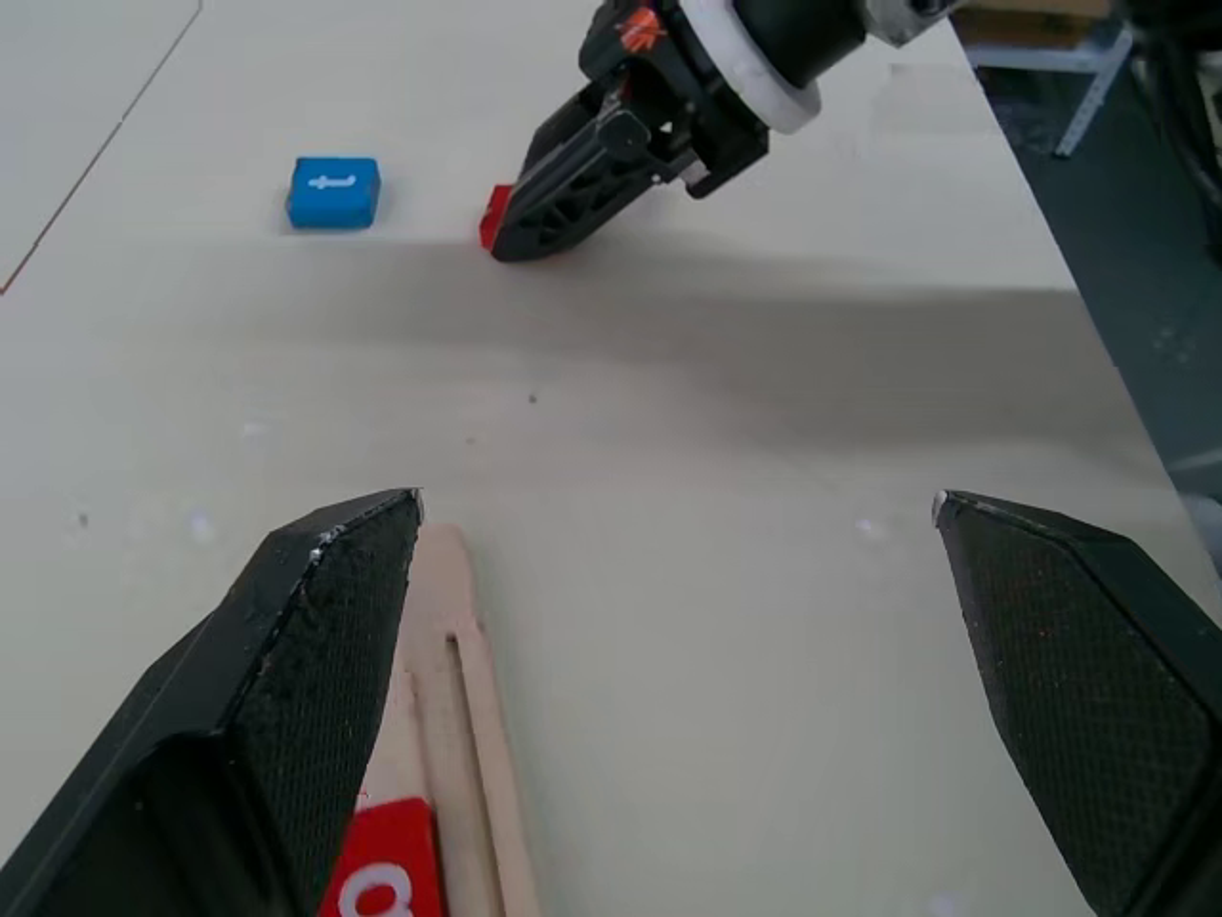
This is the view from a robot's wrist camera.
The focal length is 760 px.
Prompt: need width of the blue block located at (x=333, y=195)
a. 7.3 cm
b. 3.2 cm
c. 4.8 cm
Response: b

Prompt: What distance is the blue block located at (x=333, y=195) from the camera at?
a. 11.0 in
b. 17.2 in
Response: a

